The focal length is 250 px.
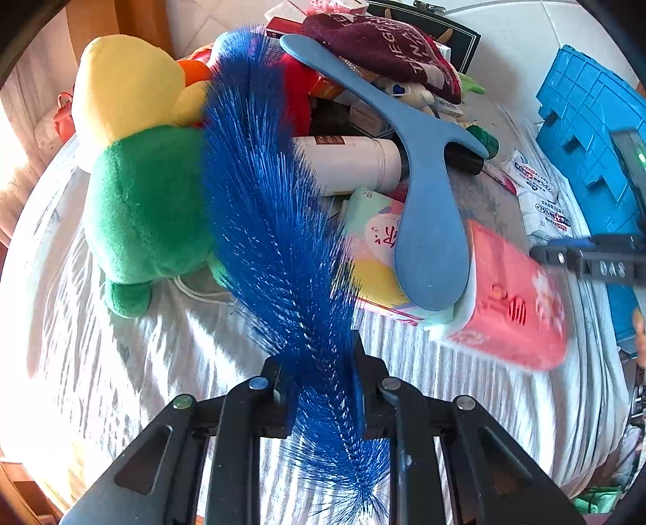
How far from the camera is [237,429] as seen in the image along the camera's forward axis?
5.1 cm

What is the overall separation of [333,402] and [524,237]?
28.4 cm

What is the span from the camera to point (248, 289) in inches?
3.73

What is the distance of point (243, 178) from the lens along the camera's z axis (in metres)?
0.092

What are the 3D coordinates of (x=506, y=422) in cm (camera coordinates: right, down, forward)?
(16.1, 13.2, 14.2)

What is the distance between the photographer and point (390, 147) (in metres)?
0.154

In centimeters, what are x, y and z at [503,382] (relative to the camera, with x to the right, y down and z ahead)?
(15.4, 9.4, 15.3)

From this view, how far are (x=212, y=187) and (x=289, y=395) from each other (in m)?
0.087

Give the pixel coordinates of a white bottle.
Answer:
[347,161]

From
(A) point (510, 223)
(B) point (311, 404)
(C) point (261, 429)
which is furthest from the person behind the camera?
(A) point (510, 223)

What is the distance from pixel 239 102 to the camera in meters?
0.093

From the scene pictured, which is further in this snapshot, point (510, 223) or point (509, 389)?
point (510, 223)

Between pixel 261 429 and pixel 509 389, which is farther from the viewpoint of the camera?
pixel 509 389

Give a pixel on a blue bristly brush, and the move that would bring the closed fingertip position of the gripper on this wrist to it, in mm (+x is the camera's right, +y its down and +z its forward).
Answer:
[266, 209], offset (-21, -58, -39)

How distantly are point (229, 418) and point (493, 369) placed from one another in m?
0.200

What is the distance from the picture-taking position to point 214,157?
0.093 metres

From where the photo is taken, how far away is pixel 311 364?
0.298ft

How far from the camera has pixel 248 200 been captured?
3.62 inches

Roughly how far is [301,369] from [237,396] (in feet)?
0.104
